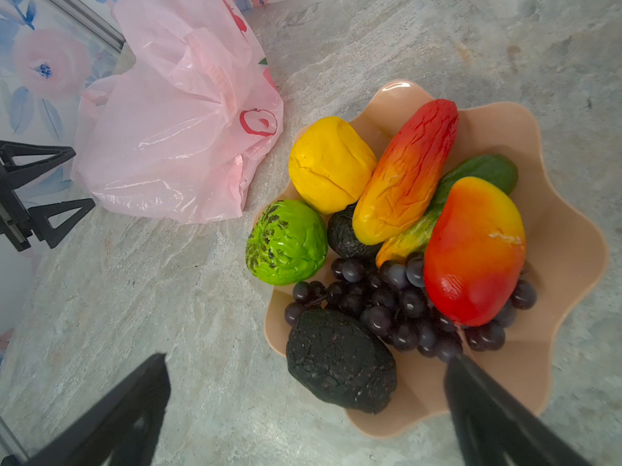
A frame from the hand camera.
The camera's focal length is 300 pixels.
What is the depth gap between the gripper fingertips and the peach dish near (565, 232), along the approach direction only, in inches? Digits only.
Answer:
3.9
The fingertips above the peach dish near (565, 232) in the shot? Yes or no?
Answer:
no
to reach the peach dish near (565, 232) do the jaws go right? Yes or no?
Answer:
yes
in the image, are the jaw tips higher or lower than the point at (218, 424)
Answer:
higher
